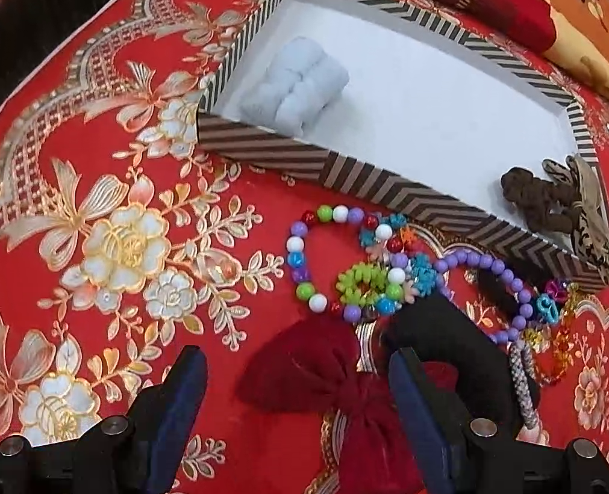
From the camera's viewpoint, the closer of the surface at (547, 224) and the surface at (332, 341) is the surface at (332, 341).
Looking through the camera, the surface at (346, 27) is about 30.9 cm away.
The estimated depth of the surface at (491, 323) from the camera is 21.8 cm.
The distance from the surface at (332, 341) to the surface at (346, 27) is 28.8 cm.
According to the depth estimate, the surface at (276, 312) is 19.5 cm from the camera.
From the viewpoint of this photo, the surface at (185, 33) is 27.2 cm away.
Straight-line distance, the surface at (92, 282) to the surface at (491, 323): 24.4 cm.
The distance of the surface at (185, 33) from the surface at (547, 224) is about 33.4 cm.
